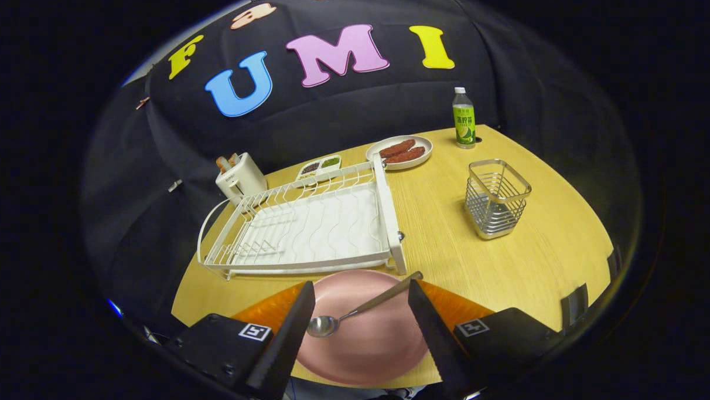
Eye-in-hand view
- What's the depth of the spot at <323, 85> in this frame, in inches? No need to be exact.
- 24 in
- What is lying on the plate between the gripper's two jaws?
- A spoon
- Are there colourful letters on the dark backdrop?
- Yes, there are
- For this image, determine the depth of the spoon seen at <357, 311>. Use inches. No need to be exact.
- 8 in
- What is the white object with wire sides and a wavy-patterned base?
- It is a dish drying rack.
